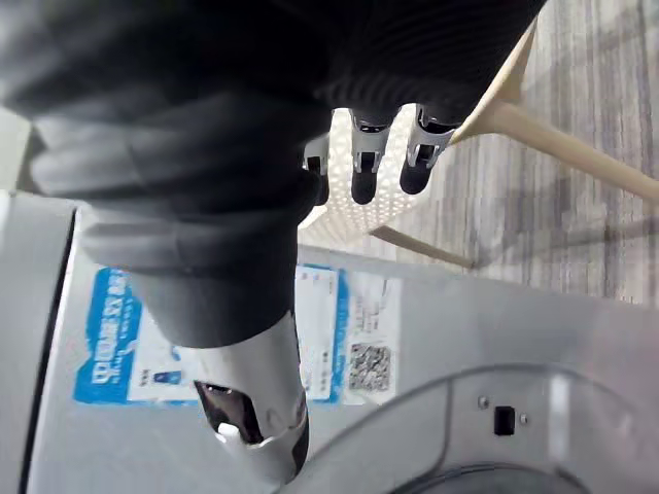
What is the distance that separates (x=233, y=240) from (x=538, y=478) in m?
0.253

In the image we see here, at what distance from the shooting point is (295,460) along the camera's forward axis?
75mm

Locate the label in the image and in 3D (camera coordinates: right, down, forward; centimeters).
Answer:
[340, 329], at (1.0, 4.0, 17.0)

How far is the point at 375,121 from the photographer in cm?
11.0

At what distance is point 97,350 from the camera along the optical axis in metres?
0.123

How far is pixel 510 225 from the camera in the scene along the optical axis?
69.1cm

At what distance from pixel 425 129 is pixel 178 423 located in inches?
6.34

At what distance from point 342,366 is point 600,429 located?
8.30 inches

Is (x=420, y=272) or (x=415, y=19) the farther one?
(x=420, y=272)

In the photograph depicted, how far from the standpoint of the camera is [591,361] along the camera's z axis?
23.3 cm

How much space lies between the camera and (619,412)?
23.2cm

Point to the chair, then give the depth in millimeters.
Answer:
(557,143), 340 millimeters

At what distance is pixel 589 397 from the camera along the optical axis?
0.734 ft

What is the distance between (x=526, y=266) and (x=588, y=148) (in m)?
0.333

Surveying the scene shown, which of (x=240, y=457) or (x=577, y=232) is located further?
(x=577, y=232)

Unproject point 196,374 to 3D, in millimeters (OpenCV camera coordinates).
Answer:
(-26, 24, 63)

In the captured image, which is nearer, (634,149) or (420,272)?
(420,272)

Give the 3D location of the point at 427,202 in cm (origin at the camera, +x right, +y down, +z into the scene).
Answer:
(33.5, -17.6, 98.4)

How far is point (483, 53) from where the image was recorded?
6.7 cm
